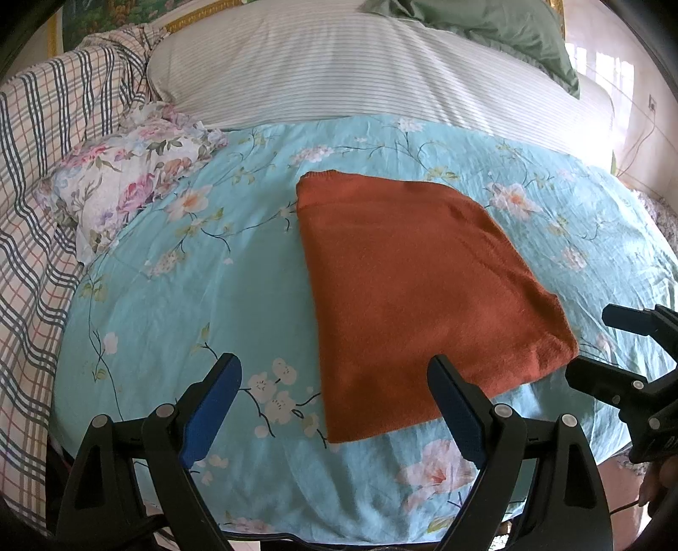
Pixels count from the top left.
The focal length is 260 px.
<question>What distance is the turquoise flowered bedsheet at pixel (203,271) from the camera at? Round it.</question>
<answer>about 30 cm</answer>
<question>what is distance of the striped white pillow at pixel (339,71) to the camera
Round it.</question>
<answer>about 44 cm</answer>
<question>between the floral pillow at pixel (126,178) and the rust-orange knit garment at pixel (415,279) which is further from camera</question>
<answer>the floral pillow</answer>
<question>Tell me how far into the scene pixel (210,328) sits, measured from the camera. Round it.</question>
<answer>about 25 cm</answer>
<question>Please estimate how far the rust-orange knit garment at pixel (415,279) lies from pixel (210,328). Round it.</question>
<answer>about 21 cm</answer>
